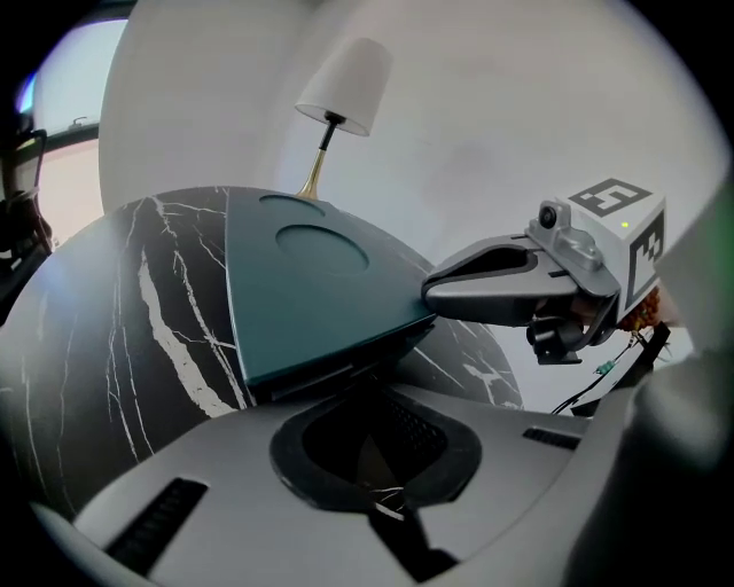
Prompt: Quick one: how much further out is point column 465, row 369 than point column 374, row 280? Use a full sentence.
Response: The difference in camera distance, point column 465, row 369 minus point column 374, row 280, is 71 mm.

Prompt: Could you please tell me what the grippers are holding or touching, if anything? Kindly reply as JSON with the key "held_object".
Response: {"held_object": "flat dark teal object with round recesses"}

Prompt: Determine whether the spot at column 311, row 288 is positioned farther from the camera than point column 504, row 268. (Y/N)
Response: N

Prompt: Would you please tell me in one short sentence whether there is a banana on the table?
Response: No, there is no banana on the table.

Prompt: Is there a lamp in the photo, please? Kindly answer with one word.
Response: Yes

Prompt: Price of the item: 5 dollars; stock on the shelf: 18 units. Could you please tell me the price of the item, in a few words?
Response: 5 dollars

